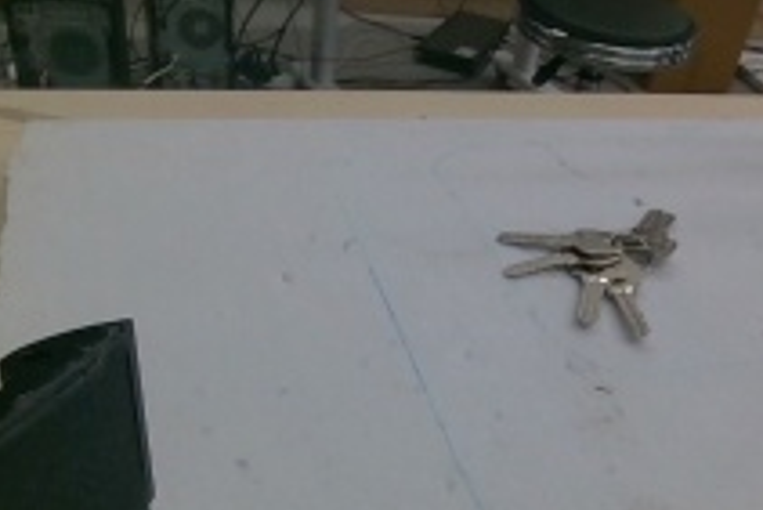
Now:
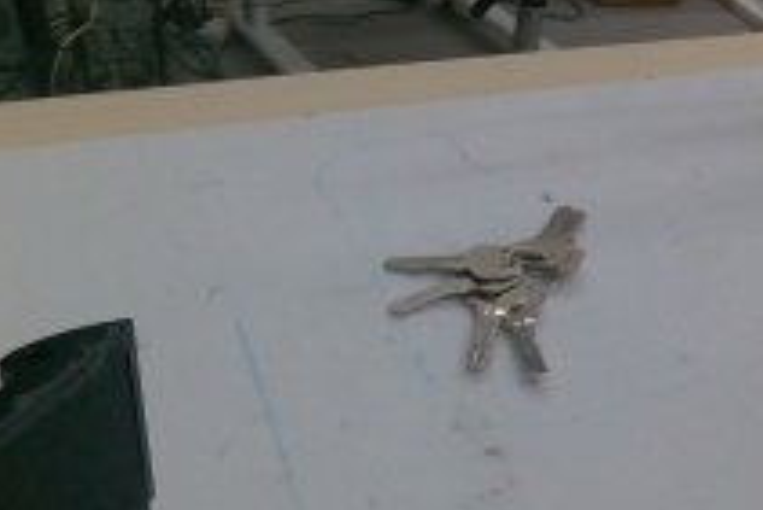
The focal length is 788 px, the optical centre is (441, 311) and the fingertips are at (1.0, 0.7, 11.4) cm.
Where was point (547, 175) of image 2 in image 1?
[638, 184]
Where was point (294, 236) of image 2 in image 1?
[417, 208]
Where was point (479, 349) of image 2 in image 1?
[586, 309]
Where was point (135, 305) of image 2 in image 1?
[280, 247]
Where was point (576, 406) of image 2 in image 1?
[675, 363]
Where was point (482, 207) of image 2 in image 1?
[581, 203]
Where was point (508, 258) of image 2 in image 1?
[609, 242]
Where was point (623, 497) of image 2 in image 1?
[721, 436]
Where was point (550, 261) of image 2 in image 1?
[647, 247]
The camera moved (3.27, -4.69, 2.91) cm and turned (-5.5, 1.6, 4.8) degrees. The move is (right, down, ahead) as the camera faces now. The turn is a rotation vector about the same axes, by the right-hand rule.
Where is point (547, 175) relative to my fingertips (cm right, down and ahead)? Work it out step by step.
Match in image 1: (638, 184)
Lens distortion: small
With the camera's turn undone = (638, 184) rotated by (5.5, -1.6, -4.8) degrees = (604, 91)
Shift in y = 91 - 175 = -84 px
Pixels from centre = 91 - 311 = -220 px
Depth = (focal length * move down - pixels from centre * move ahead) / shift = (788 * (-4.69) - (-220) * 2.91) / (-84) = (-3695.72 - (-640.2)) / (-84) = -3055.52 / (-84) = 36.4 cm
Right of the camera = (x - centre x) * depth / focal length = (547 - 441) * 36.4 / 788 = 4.9 cm
Down from the camera = (y - centre y) * depth / focal length = (175 - 311) * 36.4 / 788 = -6.3 cm
From the fingertips = (right, down, depth) - fingertips = (4.9, -6.3, 36.4) - (1.0, 0.7, 11.4) = (3.9, -7.0, 25.0) cm
Between the fingers? no
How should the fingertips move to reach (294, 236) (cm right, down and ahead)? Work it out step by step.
Match in image 1: (417, 208)
Lens distortion: small
With the camera's turn undone = (417, 208) rotated by (5.5, -1.6, -4.8) degrees = (382, 133)
Shift in y = 133 - 236 = -103 px
Pixels from centre = 133 - 311 = -178 px
Depth = (focal length * move down - pixels from centre * move ahead) / shift = (788 * (-4.69) - (-178) * 2.91) / (-103) = (-3695.72 - (-517.98)) / (-103) = -3177.74 / (-103) = 30.9 cm
Right of the camera = (x - centre x) * depth / focal length = (294 - 441) * 30.9 / 788 = -5.8 cm
Down from the camera = (y - centre y) * depth / focal length = (236 - 311) * 30.9 / 788 = -2.9 cm
From the fingertips = (right, down, depth) - fingertips = (-5.8, -2.9, 30.9) - (1.0, 0.7, 11.4) = (-6.8, -3.6, 19.5) cm
Between the fingers? no
